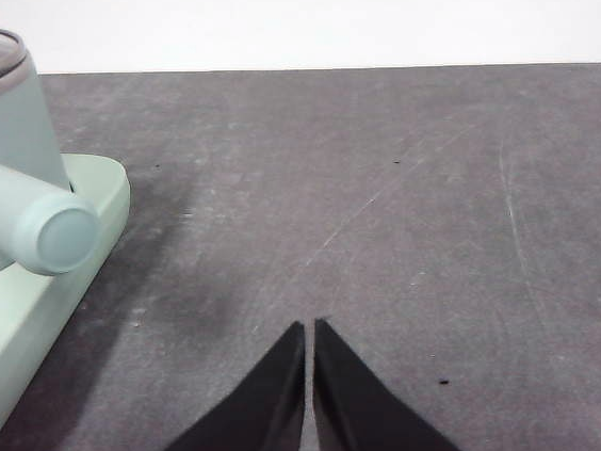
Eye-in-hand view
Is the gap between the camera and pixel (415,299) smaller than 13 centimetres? No.
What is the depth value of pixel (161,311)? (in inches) 11.6
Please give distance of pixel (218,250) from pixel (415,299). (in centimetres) 14.0
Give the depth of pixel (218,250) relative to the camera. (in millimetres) 343
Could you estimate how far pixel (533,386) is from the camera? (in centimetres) 24.2
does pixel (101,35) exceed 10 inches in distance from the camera Yes.
